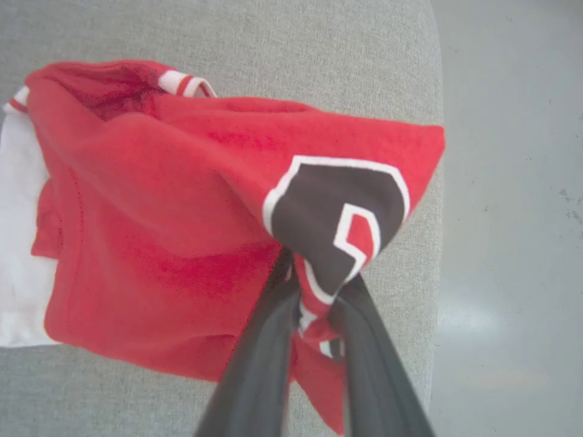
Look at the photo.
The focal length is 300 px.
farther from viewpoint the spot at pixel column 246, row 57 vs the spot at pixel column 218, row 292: The spot at pixel column 246, row 57
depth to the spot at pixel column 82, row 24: 0.185 m
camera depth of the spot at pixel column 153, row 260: 0.128 m
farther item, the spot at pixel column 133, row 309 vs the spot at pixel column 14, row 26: The spot at pixel column 14, row 26
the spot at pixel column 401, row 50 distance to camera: 0.246 m
